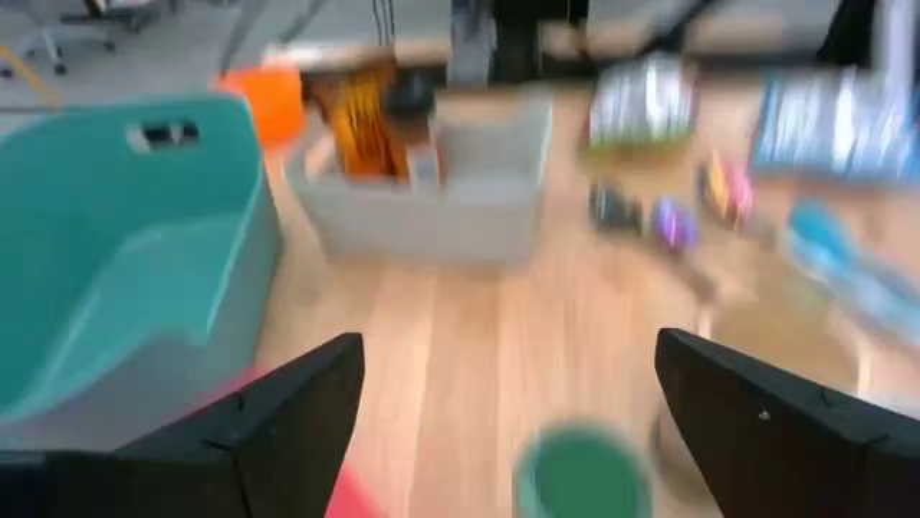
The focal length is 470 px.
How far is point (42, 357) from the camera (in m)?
0.335
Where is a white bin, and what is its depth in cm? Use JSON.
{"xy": [467, 223], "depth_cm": 33.2}
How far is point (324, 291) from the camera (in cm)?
36.6
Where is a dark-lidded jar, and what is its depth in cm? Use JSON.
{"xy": [407, 101], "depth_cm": 35.2}
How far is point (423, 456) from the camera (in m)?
0.271
